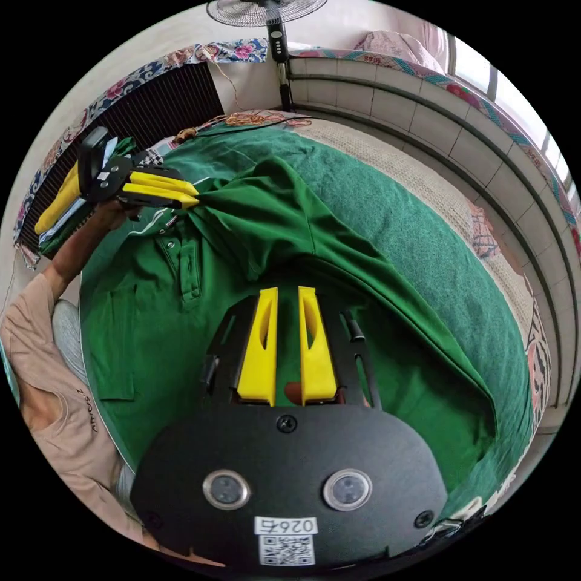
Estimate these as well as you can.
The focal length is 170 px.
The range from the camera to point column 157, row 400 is 7.5 inches.
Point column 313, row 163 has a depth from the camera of 13.5 inches.
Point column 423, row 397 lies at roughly 6.9 inches from the camera.
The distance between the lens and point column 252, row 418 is 1.8 inches.
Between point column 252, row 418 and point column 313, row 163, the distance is 18.7 inches.
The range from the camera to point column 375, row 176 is 12.4 inches.
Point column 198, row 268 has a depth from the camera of 10.4 inches.
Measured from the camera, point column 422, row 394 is 7.0 inches away.
